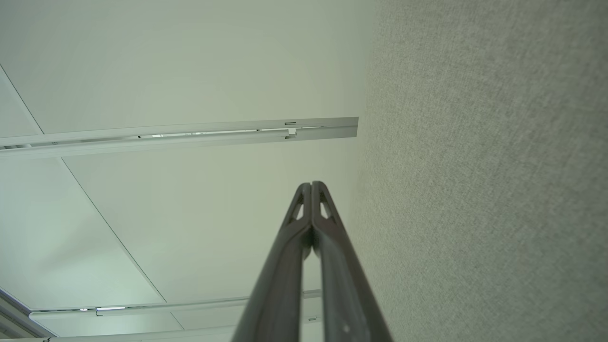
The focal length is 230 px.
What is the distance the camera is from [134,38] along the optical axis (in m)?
0.562

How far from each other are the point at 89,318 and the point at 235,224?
110.4cm

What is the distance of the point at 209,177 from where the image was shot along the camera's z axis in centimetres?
79.9

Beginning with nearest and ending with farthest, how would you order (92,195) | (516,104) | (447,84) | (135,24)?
(516,104) < (447,84) < (135,24) < (92,195)

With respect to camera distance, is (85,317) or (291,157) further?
(85,317)

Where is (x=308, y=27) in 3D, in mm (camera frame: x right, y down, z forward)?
(11, -364, 597)

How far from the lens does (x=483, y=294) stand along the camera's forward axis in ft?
0.503

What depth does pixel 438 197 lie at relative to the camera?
0.628 ft

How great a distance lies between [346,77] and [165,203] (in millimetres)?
746

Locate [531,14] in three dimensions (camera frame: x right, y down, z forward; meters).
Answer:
(0.112, -0.077, 0.110)

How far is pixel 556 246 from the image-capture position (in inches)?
4.25

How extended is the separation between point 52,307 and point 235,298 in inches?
37.49

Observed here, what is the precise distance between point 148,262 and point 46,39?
85.6 centimetres

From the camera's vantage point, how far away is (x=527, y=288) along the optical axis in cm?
12.4

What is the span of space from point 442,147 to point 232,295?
1.319m

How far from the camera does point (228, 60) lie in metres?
0.619

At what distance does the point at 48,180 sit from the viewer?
72.8 cm

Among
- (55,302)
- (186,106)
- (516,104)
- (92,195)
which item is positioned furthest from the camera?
(55,302)

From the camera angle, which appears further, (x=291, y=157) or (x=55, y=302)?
(x=55, y=302)

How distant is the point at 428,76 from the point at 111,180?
932mm

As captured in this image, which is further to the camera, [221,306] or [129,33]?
[221,306]

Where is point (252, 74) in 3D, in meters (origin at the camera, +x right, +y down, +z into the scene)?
(-0.144, -0.262, 0.646)

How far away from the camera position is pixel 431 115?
7.57 inches
